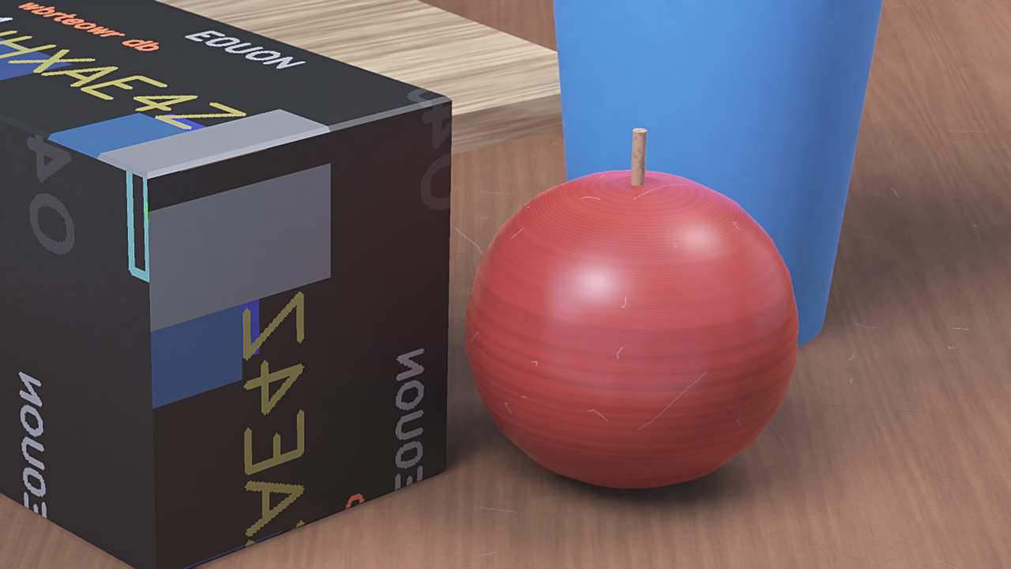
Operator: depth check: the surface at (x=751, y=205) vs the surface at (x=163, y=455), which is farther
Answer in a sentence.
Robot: The farther one is the surface at (x=751, y=205).
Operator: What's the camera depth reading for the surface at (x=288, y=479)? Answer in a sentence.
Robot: Its depth is about 0.481 metres.
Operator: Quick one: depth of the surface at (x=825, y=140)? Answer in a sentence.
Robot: The depth is 0.552 metres.
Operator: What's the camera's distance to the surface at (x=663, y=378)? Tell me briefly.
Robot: Depth: 0.475 metres.
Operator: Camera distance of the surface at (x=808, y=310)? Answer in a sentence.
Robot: The camera is 0.571 metres from the surface at (x=808, y=310).
